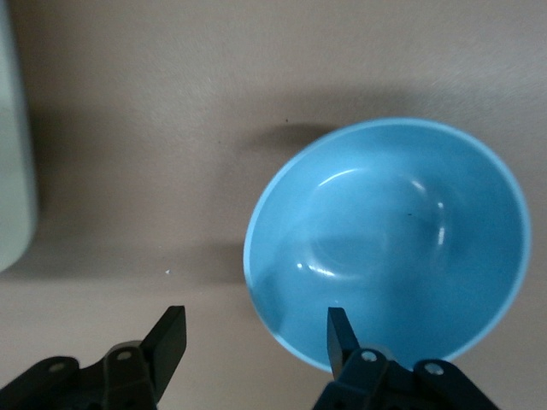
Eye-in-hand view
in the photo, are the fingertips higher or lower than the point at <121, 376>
Higher.
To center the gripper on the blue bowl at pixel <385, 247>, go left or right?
Right.
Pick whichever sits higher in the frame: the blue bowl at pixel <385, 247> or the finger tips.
The blue bowl at pixel <385, 247>.
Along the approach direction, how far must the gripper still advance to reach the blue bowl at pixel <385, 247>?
0.041 meters.
